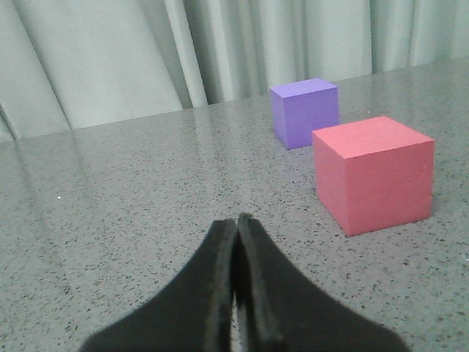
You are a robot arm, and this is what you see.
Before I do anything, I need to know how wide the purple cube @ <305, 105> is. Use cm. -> 7.4 cm
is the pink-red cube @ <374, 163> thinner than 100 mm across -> Yes
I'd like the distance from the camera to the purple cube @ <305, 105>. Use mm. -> 380 mm
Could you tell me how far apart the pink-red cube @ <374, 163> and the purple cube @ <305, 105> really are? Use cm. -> 16.6 cm
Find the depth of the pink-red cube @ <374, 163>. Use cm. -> 22.6 cm
